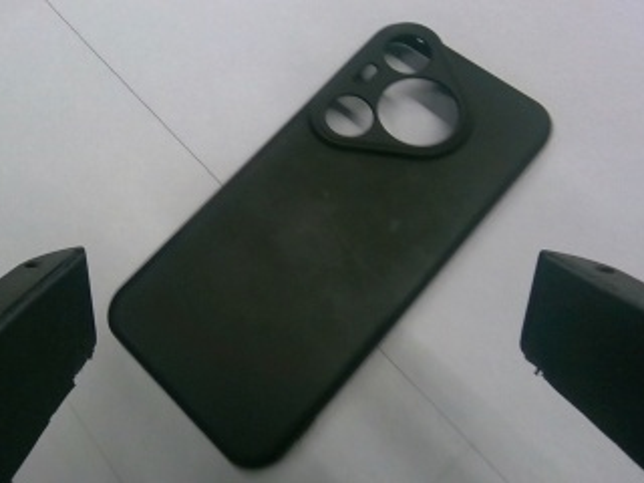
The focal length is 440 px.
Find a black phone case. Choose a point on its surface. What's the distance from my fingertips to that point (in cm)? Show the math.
Where the fingertips would meet: at (299, 274), depth ≈ 11.2 cm
Black phone case: at (258, 306), depth ≈ 14.5 cm
Forward = object depth − fingertip depth = 14.5 − 11.2 = 3.3 cm
Right of the fingertips ≈ -1.1 cm
Down from the fingertips ≈ 1.3 cm
Distance = √(forward² + right² + down²) = √(3.3² + (-1.1)² + 1.3²) = 3.7 cm
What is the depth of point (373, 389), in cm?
14.3
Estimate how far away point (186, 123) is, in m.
0.181
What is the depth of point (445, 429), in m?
0.138
